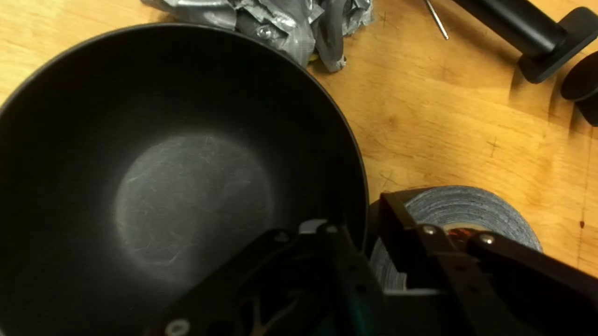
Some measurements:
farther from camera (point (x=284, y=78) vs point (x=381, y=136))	point (x=381, y=136)
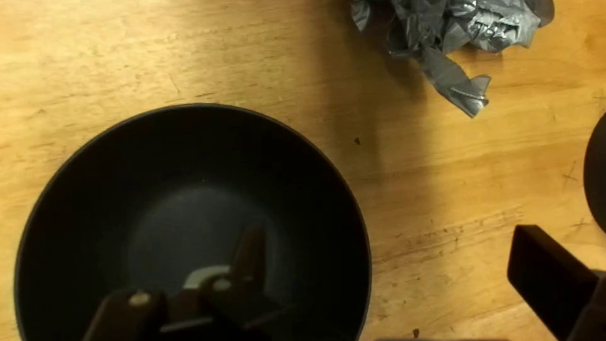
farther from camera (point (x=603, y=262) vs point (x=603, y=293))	point (x=603, y=262)
